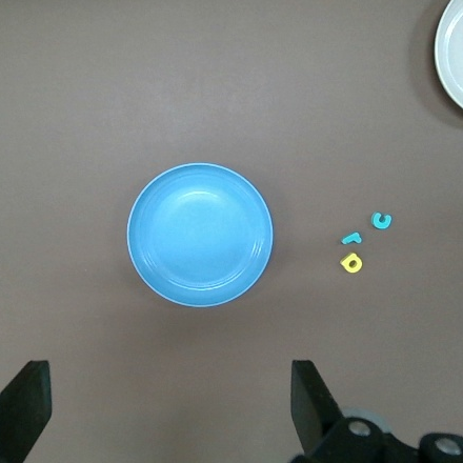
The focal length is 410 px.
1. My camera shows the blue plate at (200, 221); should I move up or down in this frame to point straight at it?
Up
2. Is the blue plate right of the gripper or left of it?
Right
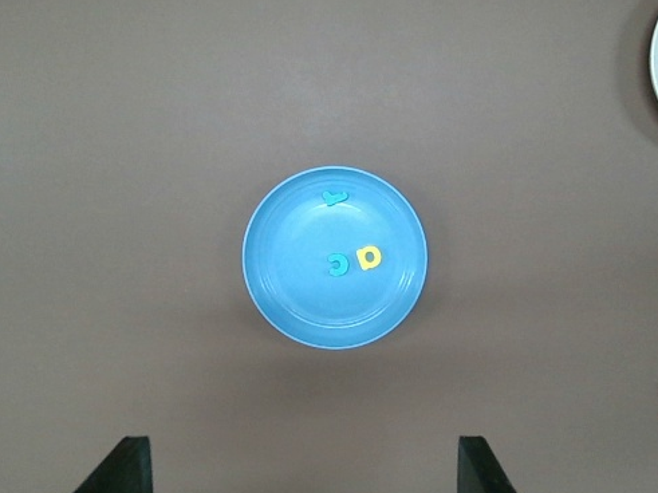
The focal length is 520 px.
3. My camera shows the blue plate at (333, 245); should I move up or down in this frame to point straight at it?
Up
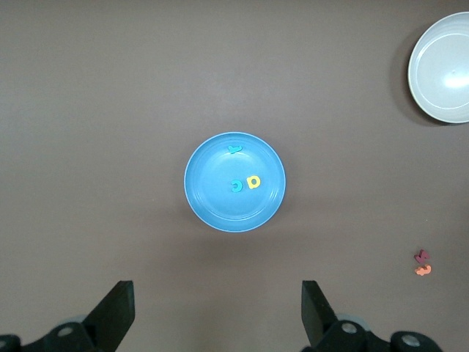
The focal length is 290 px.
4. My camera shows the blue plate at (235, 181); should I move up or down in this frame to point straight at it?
Up
